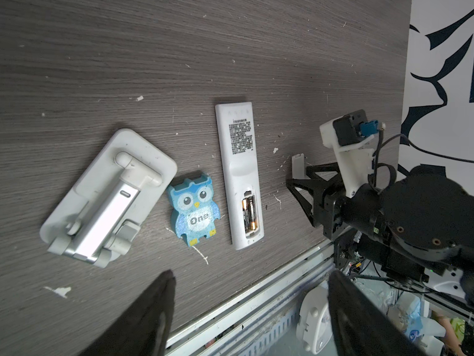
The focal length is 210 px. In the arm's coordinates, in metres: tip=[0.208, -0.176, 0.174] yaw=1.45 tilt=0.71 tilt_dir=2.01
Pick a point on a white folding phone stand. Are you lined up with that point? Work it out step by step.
White folding phone stand: at (106, 197)
Spot straight below the gripper: (157, 201)
Offset right in the image ≈ -0.046 m
Offset up in the image ≈ 0.016 m
Image right, in the arm's axes = (cos(yaw), sin(yaw)) = (cos(1.45), sin(1.45)) = (0.121, 0.993)
Image up, in the arm's axes = (-sin(yaw), cos(yaw)) = (-0.993, 0.121)
Move = offset right × image right + offset up × image up = -0.046 × (0.121, 0.993) + 0.016 × (-0.993, 0.121) = (-0.021, -0.044) m
New position = tip + move = (0.208, -0.176) + (-0.021, -0.044) = (0.187, -0.220) m
Distance to move = √((-0.021)² + (-0.044)²) = 0.049 m
Lined up (within 0.02 m)? 0.049 ≥ 0.02, so no
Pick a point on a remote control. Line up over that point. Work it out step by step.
Remote control: at (239, 171)
Spot straight below the gripper: (157, 201)
Offset right in the image ≈ 0.094 m
Offset up in the image ≈ 0.024 m
Image right, in the arm's axes = (cos(yaw), sin(yaw)) = (cos(1.45), sin(1.45)) = (0.121, 0.993)
Image up, in the arm's axes = (-sin(yaw), cos(yaw)) = (-0.993, 0.121)
Move = offset right × image right + offset up × image up = 0.094 × (0.121, 0.993) + 0.024 × (-0.993, 0.121) = (-0.012, 0.096) m
New position = tip + move = (0.208, -0.176) + (-0.012, 0.096) = (0.196, -0.080) m
Distance to move = √((-0.012)² + 0.096²) = 0.097 m
Lined up to begin with (within 0.02 m)? 0.097 ≥ 0.02, so no
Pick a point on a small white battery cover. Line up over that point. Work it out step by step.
Small white battery cover: at (297, 163)
Spot straight below the gripper: (157, 201)
Offset right in the image ≈ 0.228 m
Offset up in the image ≈ 0.025 m
Image right, in the arm's axes = (cos(yaw), sin(yaw)) = (cos(1.45), sin(1.45)) = (0.121, 0.993)
Image up, in the arm's axes = (-sin(yaw), cos(yaw)) = (-0.993, 0.121)
Move = offset right × image right + offset up × image up = 0.228 × (0.121, 0.993) + 0.025 × (-0.993, 0.121) = (0.003, 0.229) m
New position = tip + move = (0.208, -0.176) + (0.003, 0.229) = (0.211, 0.053) m
Distance to move = √(0.003² + 0.229²) = 0.229 m
Lined up to begin with (within 0.02 m)? 0.229 ≥ 0.02, so no
